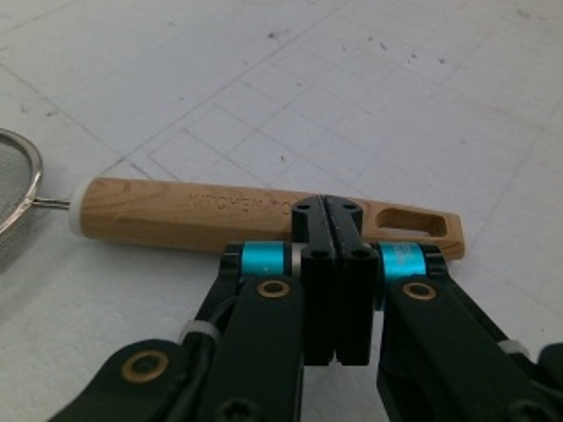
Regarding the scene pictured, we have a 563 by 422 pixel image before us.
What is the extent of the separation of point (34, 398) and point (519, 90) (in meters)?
0.22

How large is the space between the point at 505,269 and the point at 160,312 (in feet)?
0.37

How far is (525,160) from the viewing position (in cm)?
15.2

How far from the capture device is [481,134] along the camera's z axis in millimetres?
160

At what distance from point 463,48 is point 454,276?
136 millimetres

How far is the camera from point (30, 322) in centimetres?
11.5

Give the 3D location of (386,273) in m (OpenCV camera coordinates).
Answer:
(0.020, 0.012, 0.074)

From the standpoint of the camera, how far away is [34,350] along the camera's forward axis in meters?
0.11

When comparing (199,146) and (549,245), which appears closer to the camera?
(549,245)

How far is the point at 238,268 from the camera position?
3.03 inches

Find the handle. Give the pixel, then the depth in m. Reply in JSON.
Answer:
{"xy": [178, 215], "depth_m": 0.117}

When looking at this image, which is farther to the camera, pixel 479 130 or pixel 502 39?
pixel 502 39

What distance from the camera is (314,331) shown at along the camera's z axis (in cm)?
7.5

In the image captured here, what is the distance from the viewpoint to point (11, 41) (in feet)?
0.66

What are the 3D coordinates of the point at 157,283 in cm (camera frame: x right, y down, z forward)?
(-4.0, 2.3, 12.2)

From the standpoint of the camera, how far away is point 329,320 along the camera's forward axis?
7.4 centimetres

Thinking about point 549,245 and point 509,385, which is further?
point 549,245

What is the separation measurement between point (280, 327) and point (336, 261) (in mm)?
21
